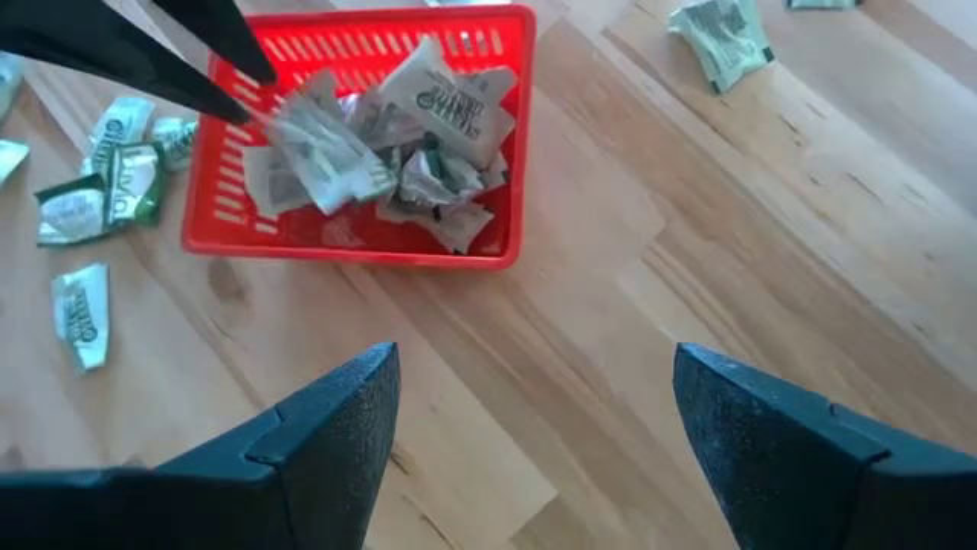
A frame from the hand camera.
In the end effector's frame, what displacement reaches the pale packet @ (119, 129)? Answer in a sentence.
Go 24.5 cm left, 3.4 cm up and 22.1 cm forward.
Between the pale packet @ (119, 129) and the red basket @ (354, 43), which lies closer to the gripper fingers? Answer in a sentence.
The closer one is the red basket.
